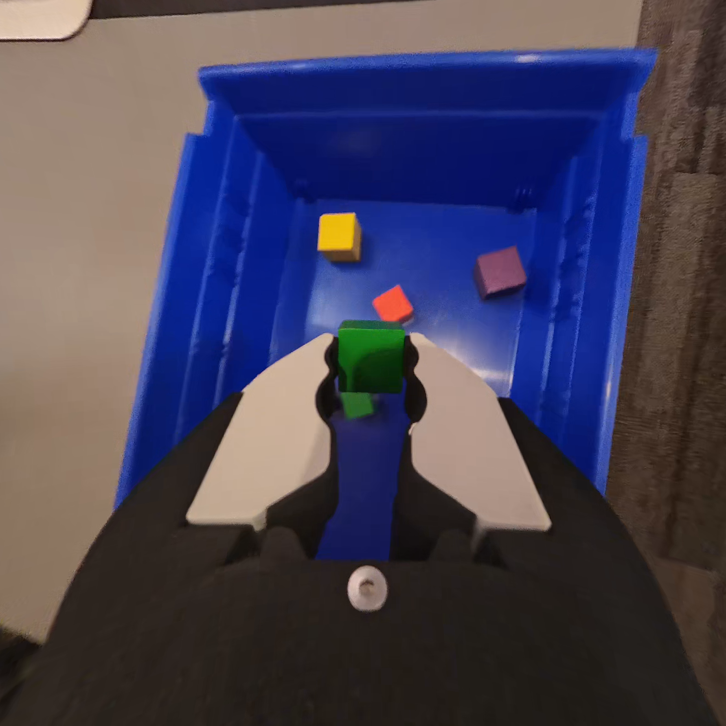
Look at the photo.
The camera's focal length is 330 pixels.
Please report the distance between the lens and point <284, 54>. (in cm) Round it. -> Roughly 28 centimetres.
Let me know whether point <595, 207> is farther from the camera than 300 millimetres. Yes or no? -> no
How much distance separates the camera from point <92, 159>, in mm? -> Close to 319 millimetres.
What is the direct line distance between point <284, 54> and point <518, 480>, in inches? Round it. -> Estimated: 15 inches.
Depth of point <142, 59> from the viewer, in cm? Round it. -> Point <142, 59> sits about 31 centimetres away.
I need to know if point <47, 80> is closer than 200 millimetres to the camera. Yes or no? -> no
